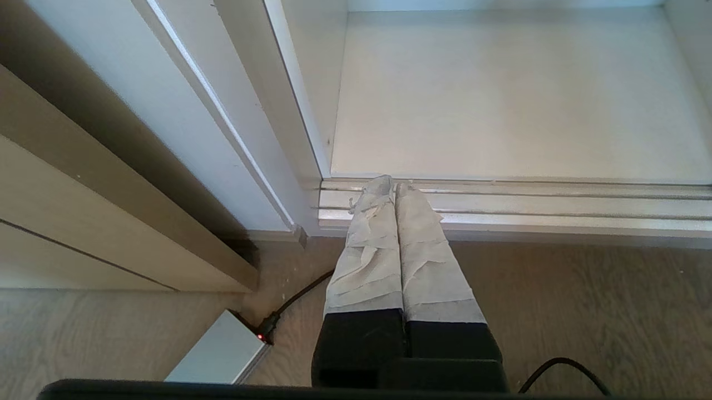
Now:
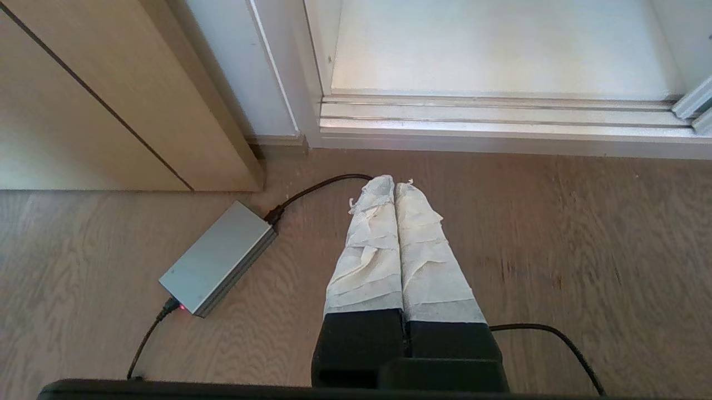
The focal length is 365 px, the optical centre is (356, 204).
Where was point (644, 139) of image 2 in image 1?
[690, 232]
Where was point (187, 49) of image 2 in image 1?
[151, 199]
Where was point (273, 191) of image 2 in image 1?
[268, 290]
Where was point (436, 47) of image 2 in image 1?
[448, 120]
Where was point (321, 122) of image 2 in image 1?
[320, 213]
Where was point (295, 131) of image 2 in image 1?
[290, 225]
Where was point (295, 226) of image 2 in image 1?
[292, 335]
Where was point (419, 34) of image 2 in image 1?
[428, 105]
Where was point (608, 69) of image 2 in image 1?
[643, 147]
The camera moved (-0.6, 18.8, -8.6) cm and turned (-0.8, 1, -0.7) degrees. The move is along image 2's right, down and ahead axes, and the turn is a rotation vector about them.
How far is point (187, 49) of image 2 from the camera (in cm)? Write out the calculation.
In image 1: (151, 199)
Lens distortion: small
Without the rotation = (151, 199) rotated by (0.8, -1, 0.7) degrees = (143, 191)
Shift in y = 191 - 49 = 142 px
Pixels from centre = 191 - 204 = -13 px
Depth = (focal length × move down - pixels from centre × move ahead) / shift = (365 × 18.8 - (-13) × (-8.6)) / 142 = (6862 - 111.8) / 142 = 6750.2 / 142 = 47.5 cm
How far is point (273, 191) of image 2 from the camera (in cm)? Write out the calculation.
In image 1: (268, 290)
Lens distortion: small
Without the rotation = (268, 290) rotated by (0.8, -1, 0.7) degrees = (261, 284)
Shift in y = 284 - 191 = 93 px
Pixels from centre = 284 - 204 = 80 px
Depth = (focal length × move down - pixels from centre × move ahead) / shift = (365 × 18.8 - 80 × (-8.6)) / 93 = (6862 - (-688)) / 93 = 7550 / 93 = 81.2 cm
